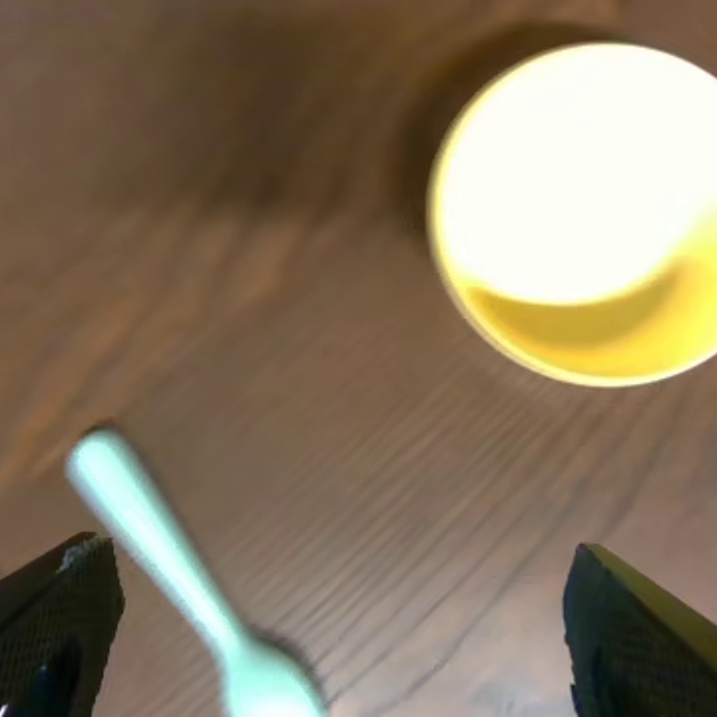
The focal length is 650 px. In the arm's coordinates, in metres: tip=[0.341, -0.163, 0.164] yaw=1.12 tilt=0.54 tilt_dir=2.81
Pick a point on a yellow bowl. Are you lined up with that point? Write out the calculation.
Yellow bowl: pixel (610, 200)
Going straight down, the gripper lands at: (363, 485)
Error right in the image ~ 0.102 m
Error up in the image ~ 0.118 m
Image right, in the arm's axes = (cos(yaw), sin(yaw)) = (cos(1.12), sin(1.12)) = (0.436, 0.900)
Image up, in the arm's axes = (-sin(yaw), cos(yaw)) = (-0.900, 0.436)
Move = error right * image right + error up * image up = 0.102 * (0.436, 0.900) + 0.118 * (-0.900, 0.436) = (-0.062, 0.143) m
New position = tip + move = (0.341, -0.163) + (-0.062, 0.143) = (0.279, -0.020) m
Length of the move = sqrt((-0.062)**2 + 0.143**2) = 0.156 m
Lined up (within 0.02 m)? 0.156 >= 0.02, so no
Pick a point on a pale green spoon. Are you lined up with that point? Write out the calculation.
Pale green spoon: pixel (110, 484)
Going straight down, the gripper lands at: (363, 485)
Error right in the image ~ -0.106 m
Error up in the image ~ -0.001 m
Image right, in the arm's axes = (cos(yaw), sin(yaw)) = (cos(1.12), sin(1.12)) = (0.436, 0.900)
Image up, in the arm's axes = (-sin(yaw), cos(yaw)) = (-0.900, 0.436)
Move = error right * image right + error up * image up = -0.106 * (0.436, 0.900) + (-0.001) * (-0.900, 0.436) = (-0.045, -0.096) m
New position = tip + move = (0.341, -0.163) + (-0.045, -0.096) = (0.296, -0.259) m
Length of the move = sqrt((-0.045)**2 + (-0.096)**2) = 0.106 m
Lined up (within 0.02 m)? 0.106 >= 0.02, so no
